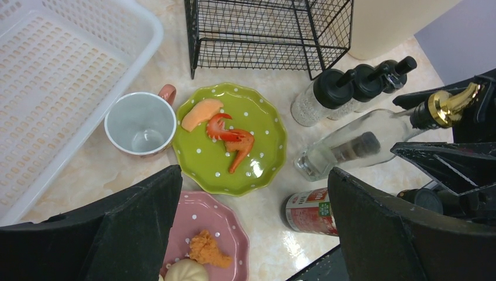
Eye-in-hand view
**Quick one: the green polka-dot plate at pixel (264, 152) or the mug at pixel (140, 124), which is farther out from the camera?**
green polka-dot plate

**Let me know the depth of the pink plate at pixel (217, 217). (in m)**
0.388

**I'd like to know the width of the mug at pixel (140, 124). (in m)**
0.082

